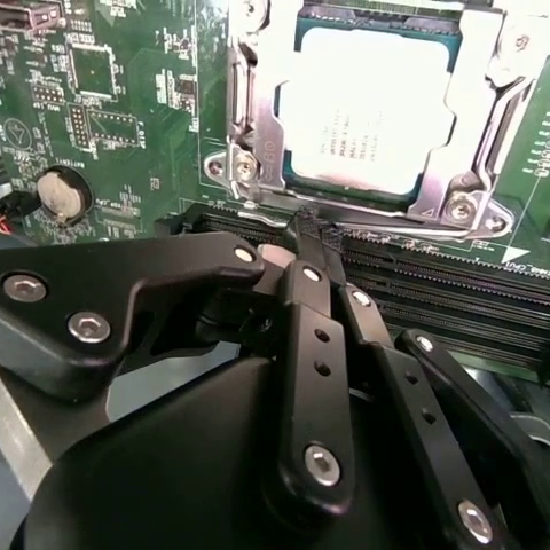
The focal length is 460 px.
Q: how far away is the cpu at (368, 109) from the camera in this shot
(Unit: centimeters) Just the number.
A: 12.6
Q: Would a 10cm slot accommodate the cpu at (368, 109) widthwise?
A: yes
